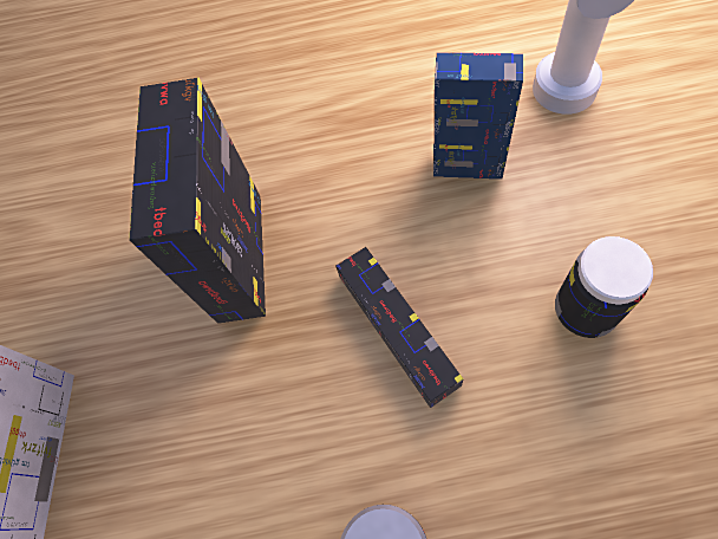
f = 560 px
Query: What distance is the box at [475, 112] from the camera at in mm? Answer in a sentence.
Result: The depth of the box at [475, 112] is 598 millimetres.
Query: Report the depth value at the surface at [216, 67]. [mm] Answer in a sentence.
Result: In this image, the depth of the surface at [216, 67] is roughly 840 millimetres.
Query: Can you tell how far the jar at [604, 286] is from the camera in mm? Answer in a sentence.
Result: From the lens, the jar at [604, 286] is about 513 millimetres away.
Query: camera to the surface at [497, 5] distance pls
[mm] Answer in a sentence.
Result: From where the picture was taken, the surface at [497, 5] is about 831 millimetres away.
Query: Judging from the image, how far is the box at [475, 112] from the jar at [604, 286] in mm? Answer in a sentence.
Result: The segment joining the box at [475, 112] and the jar at [604, 286] has a length of 228 millimetres.
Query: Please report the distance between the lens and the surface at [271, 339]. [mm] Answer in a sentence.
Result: The distance from the camera to the surface at [271, 339] is 655 millimetres.
